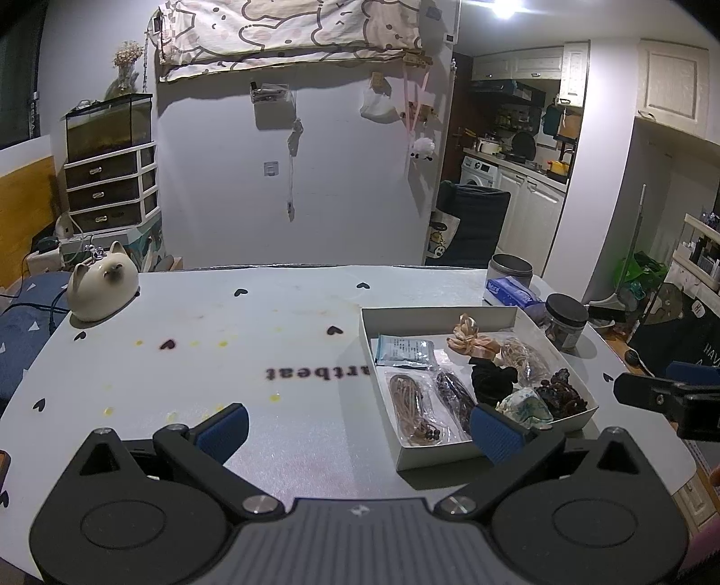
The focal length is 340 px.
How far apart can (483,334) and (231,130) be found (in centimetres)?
112.4

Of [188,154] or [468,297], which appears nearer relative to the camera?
[468,297]

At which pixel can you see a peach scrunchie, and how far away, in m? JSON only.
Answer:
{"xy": [473, 339], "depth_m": 0.544}

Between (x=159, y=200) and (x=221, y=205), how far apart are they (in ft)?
0.921

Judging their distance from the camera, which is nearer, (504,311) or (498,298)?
(504,311)

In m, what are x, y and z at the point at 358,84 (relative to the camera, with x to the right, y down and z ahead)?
(-0.002, -0.903, 1.003)

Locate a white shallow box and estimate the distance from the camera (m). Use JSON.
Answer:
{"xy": [438, 315], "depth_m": 0.587}

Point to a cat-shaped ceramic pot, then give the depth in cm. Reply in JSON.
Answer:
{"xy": [101, 288], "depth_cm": 51.5}

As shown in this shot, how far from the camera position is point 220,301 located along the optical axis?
2.062 feet

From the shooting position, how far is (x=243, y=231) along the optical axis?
1287 millimetres

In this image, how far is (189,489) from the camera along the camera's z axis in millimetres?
60

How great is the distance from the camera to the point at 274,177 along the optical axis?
118.4 centimetres

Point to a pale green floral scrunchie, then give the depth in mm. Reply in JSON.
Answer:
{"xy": [524, 405], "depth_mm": 391}

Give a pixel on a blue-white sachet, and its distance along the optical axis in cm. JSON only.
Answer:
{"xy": [405, 351], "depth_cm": 53.8}

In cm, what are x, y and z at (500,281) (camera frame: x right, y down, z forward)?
(30.5, -10.3, 67.8)

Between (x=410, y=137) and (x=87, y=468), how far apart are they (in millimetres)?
1366

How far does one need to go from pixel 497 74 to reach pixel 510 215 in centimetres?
144.1

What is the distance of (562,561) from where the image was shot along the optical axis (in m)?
0.038

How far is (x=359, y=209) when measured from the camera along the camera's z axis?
131.8cm

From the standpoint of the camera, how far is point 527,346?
0.542 m

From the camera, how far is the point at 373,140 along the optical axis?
1.149 metres

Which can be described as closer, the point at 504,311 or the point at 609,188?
the point at 504,311

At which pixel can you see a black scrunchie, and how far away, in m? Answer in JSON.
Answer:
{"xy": [492, 380], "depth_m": 0.462}
